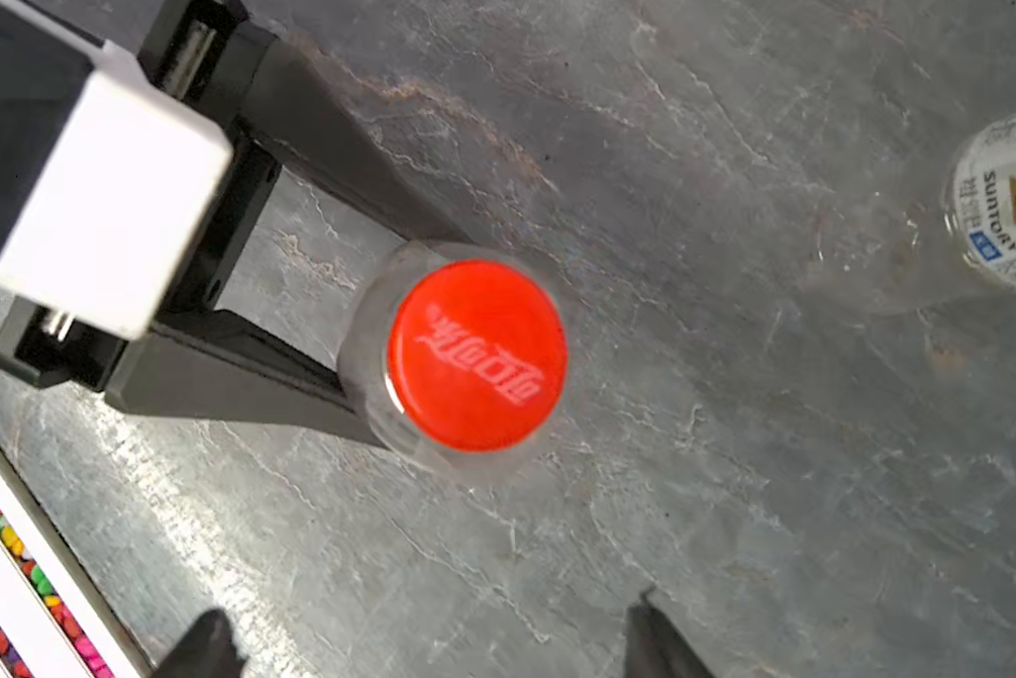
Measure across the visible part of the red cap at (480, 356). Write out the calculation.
Real size ≈ 3.0 cm
Edge pixels: (388, 341), (566, 371)
Size in pixels = √((566 - 388)² + (371 - 341)²) = 181 px
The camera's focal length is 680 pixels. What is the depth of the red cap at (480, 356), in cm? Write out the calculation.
Depth = focal length × real size / size in pixels = 680 × 3.0 / 181 = 11.3 cm
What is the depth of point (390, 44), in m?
0.377
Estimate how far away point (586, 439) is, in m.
0.348
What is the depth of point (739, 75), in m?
0.380
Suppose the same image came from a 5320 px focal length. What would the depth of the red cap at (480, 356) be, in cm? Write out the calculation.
Depth = focal length × real size / size in pixels = 5320 × 3.0 / 181 = 88.2 cm
